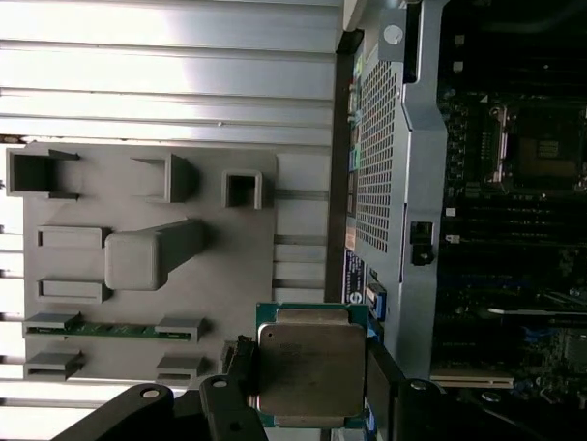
how far is the surface at (338, 41) from the surface at (128, 56) in real life
Answer in meters. Roughly is fine. Leave out the unit. 0.18
If you stretched a string from the surface at (223, 397) straight to the surface at (435, 402), how long would it be? Answer in meters. Roughly is fine. Leave out the unit. 0.06
The surface at (435, 402) and the surface at (209, 22): how much farther off is the second one? Answer in meters. Roughly is fine. Leave out the unit. 0.22
Estimate depth: the surface at (298, 132). Answer in meters. Roughly is fine. Leave out the unit. 0.33
